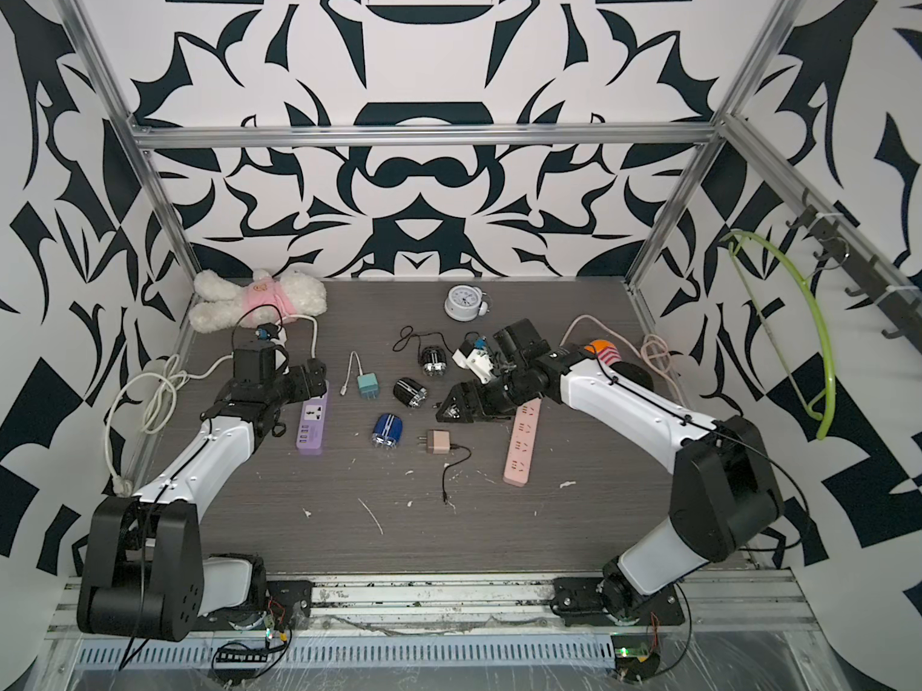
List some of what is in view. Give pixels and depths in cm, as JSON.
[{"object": "black cable of blue shaver", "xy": [454, 445], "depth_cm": 92.1}, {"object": "small white alarm clock", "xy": [463, 303], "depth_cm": 112.4}]
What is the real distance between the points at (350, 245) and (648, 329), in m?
0.796
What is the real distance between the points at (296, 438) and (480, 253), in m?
0.666
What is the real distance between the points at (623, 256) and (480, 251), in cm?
37.5
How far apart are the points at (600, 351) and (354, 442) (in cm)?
56.3
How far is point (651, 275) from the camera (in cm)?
120.7
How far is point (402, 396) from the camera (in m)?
0.974
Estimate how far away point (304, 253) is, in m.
1.198
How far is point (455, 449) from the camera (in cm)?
92.2
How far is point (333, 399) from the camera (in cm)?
99.3
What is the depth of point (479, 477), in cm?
89.6
